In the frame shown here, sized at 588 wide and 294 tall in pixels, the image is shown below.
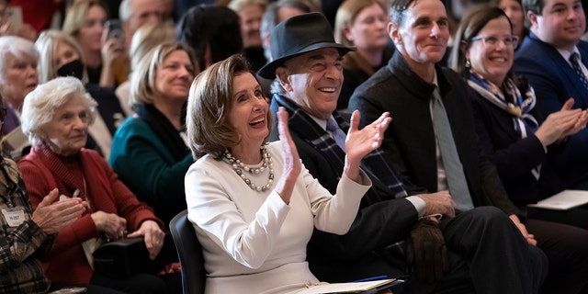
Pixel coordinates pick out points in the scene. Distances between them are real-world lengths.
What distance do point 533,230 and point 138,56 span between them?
11.2 feet

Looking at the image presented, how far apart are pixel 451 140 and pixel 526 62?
1.81 m

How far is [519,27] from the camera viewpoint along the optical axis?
1063cm

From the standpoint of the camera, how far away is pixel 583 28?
9.17 metres

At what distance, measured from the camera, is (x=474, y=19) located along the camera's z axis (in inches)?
337

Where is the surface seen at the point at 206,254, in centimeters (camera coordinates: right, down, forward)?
(-30, 36, 568)

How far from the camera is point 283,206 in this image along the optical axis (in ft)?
16.8

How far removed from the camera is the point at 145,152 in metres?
8.15

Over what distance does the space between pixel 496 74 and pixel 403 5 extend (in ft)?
3.19

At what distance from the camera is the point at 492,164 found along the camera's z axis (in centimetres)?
787

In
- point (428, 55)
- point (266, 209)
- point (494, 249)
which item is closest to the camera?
point (266, 209)

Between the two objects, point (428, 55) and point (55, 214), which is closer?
point (55, 214)

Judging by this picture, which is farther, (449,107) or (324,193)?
(449,107)

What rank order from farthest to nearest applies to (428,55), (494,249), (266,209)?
(428,55) > (494,249) > (266,209)

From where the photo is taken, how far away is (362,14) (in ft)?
35.5

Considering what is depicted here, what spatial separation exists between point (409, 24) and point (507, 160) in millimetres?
919

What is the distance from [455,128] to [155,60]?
6.01 feet

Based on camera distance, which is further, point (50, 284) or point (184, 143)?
point (184, 143)

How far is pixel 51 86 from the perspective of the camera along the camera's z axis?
706 cm

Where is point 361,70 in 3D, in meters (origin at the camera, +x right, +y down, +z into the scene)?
(0.41, -0.47, 10.28)

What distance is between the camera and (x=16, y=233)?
5.78 meters

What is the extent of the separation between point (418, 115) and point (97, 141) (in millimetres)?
2581

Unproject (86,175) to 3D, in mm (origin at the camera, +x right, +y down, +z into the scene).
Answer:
(-880, 123, 7144)
